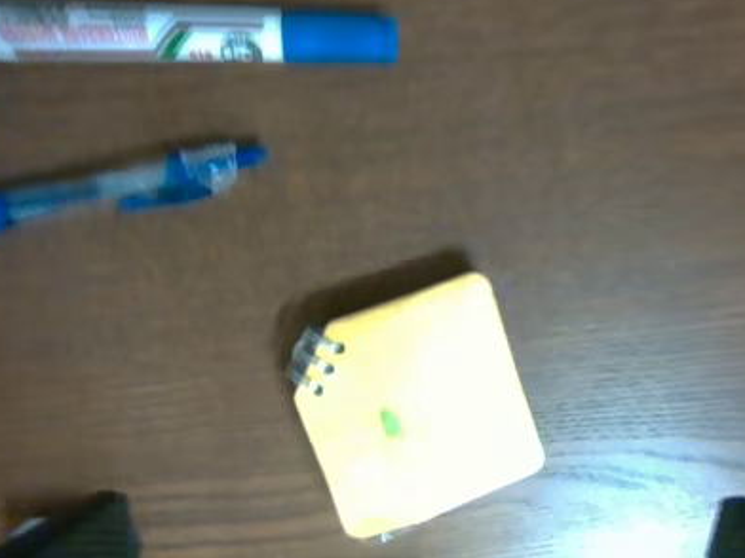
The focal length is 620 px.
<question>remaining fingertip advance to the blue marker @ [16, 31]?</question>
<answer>about 13.9cm</answer>
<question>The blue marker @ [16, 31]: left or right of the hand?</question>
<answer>left</answer>
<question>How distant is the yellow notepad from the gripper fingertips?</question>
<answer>about 13.1cm</answer>
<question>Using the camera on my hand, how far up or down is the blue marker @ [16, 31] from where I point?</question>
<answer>6.7cm up</answer>
